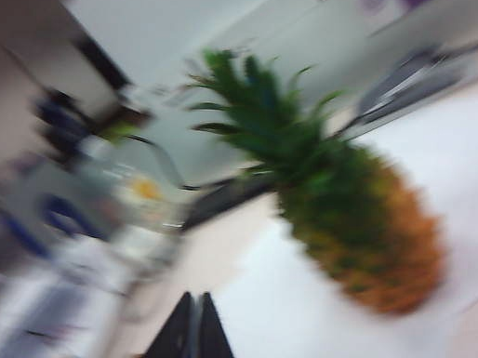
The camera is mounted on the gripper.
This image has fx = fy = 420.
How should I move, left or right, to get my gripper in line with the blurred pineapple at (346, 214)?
right
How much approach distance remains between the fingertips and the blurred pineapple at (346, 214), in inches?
5.6 in
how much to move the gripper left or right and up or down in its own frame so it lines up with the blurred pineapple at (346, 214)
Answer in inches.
right by 3.0 in, down by 4.1 in
